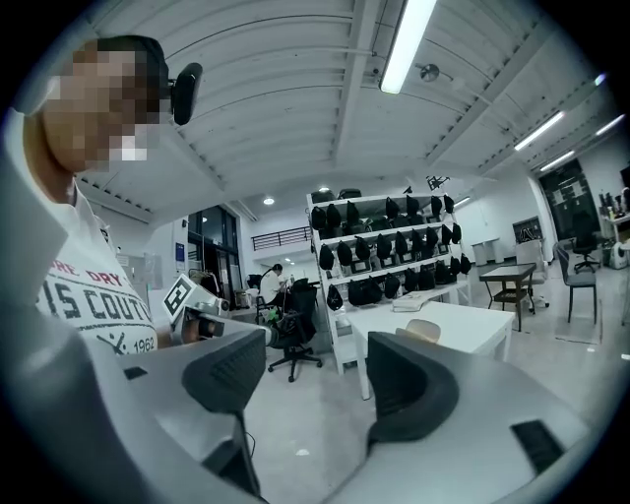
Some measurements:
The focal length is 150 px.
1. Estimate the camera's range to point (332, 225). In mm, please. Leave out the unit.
1541
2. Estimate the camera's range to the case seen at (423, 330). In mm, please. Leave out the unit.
483
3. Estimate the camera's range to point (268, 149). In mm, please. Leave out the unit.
1694
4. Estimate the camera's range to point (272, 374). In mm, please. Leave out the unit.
1467
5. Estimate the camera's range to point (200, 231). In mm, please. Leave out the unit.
4021
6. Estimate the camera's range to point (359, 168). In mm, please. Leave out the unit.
2173
